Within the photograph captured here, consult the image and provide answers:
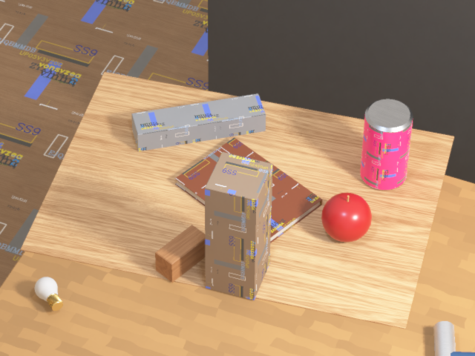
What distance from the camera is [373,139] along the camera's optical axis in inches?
94.78

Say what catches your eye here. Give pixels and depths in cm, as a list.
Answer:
- block (180,254): 233.5 cm
- box (237,225): 223.4 cm

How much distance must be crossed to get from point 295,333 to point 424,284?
19.6cm

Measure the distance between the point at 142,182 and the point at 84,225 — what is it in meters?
0.114

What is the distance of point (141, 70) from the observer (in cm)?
355.1

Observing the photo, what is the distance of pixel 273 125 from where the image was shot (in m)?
2.564

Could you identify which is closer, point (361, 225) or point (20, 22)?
point (361, 225)

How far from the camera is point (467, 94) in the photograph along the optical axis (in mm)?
2768

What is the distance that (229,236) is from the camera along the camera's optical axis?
7.396 ft

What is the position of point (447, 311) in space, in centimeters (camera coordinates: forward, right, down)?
(232.1, 27.9, 17.6)

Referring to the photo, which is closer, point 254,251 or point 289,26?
point 254,251

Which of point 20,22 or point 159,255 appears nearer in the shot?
point 159,255

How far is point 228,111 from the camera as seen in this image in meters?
2.534

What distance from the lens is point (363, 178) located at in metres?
2.477

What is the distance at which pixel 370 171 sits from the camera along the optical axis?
2452 mm

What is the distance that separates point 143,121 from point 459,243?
48.6 centimetres

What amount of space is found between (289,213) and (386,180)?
147 millimetres

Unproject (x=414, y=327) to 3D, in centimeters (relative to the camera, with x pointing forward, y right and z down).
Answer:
(230.1, 23.2, 19.6)
